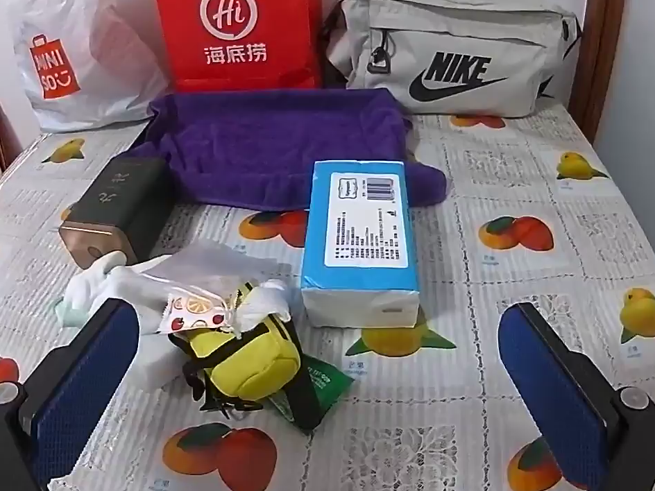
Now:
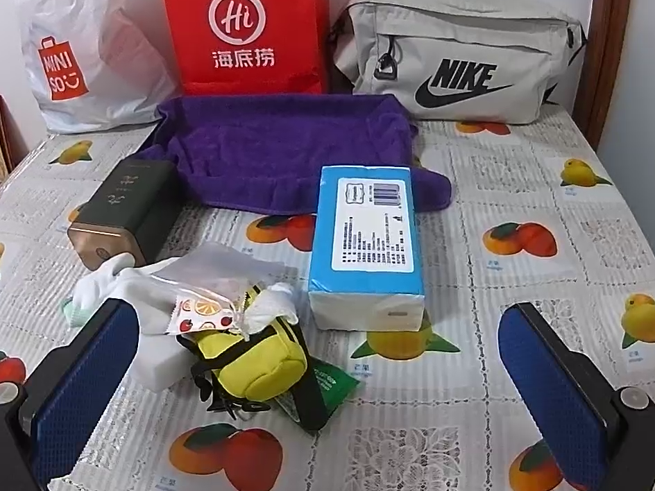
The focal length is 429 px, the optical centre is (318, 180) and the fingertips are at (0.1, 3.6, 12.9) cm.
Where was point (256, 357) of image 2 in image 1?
[248, 356]
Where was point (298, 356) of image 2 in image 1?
[290, 354]
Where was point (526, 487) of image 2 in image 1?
[524, 485]
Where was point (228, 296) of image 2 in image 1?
[220, 294]
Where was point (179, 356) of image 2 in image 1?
[171, 355]
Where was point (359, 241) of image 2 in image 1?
[352, 237]
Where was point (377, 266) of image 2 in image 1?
[371, 262]
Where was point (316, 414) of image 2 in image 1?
[310, 413]
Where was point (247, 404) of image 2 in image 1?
[240, 403]
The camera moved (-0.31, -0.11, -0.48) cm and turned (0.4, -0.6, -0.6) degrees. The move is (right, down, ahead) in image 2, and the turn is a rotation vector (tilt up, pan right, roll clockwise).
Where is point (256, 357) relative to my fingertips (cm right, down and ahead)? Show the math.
In image 1: (248, 356)
Lens distortion: too large to triangulate
Depth ≈ 27.0 cm
Right of the camera ≈ -4.2 cm
Down from the camera ≈ 11.9 cm
Offset = (right, down, depth) - fingertips = (-4.2, 11.9, 27.0) - (0.1, 3.6, 12.9) = (-4.3, 8.3, 14.1) cm
Would the fingertips close on that exact spot? no
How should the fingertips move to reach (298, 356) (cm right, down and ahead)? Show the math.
In image 1: (290, 354)
Lens distortion: small
With the camera's turn undone = (290, 354) rotated by (-0.4, 0.6, 0.6) degrees = (293, 357)
Parallax in x = 293 - 298 = -5 px, too small to triangulate
Depth ≈ 27.1 cm
Right of the camera ≈ -1.4 cm
Down from the camera ≈ 11.8 cm
Offset = (right, down, depth) - fingertips = (-1.4, 11.8, 27.1) - (0.1, 3.6, 12.9) = (-1.5, 8.2, 14.2) cm
Would the fingertips close on that exact spot? no
